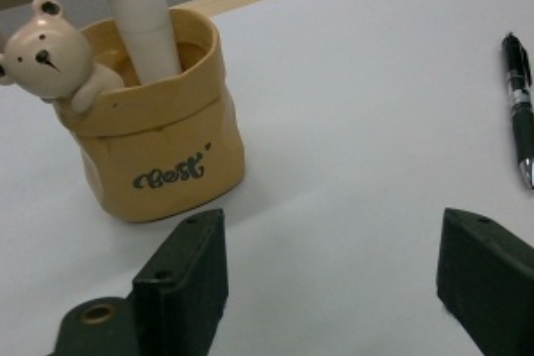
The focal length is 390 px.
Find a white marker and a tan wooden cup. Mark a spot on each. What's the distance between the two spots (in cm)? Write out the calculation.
White marker: pixel (152, 42), depth ≈ 17.3 cm
Tan wooden cup: pixel (156, 135), depth ≈ 16.2 cm
Offset in the image plane ≈ 4.4 cm
Depth offset = 17.3 - 16.2 = 1.1 cm
Straight-line distance = √(offset in the image plane² + depth offset²) = √(4.4² + 1.1²) = 4.5 cm
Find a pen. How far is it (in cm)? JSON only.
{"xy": [518, 68], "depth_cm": 25.2}
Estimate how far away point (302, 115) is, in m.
0.253
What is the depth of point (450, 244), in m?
0.094
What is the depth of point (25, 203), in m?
0.222
